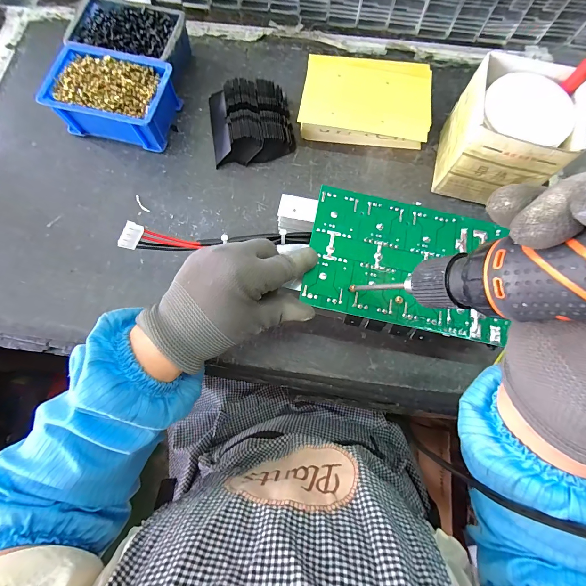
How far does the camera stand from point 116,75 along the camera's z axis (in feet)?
1.30

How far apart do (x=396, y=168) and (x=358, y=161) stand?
55 mm

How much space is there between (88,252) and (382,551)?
43.0 cm

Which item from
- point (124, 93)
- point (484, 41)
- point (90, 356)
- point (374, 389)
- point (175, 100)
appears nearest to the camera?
point (90, 356)

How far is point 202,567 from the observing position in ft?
0.64

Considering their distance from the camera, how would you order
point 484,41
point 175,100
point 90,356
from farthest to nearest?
1. point 484,41
2. point 175,100
3. point 90,356

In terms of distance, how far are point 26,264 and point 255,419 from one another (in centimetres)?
37.7

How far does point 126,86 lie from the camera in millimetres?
392

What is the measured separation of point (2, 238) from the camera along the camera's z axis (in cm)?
39.5

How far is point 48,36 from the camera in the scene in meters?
0.50

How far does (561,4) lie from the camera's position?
45.0cm

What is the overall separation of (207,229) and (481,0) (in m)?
0.53

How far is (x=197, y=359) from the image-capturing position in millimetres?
232

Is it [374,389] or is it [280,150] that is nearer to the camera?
[374,389]

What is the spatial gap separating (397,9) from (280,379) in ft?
1.93

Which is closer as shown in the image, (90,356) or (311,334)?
(90,356)

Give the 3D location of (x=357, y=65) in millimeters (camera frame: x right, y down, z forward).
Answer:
(88, -312, 414)

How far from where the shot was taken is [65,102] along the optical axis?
38.6 centimetres

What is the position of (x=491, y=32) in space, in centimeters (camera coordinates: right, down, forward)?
(31.9, -42.0, 48.7)

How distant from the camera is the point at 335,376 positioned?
0.34 meters

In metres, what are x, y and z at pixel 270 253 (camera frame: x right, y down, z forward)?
(-0.020, -0.034, 0.262)

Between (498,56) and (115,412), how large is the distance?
1.653ft

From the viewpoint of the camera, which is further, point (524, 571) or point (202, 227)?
point (202, 227)
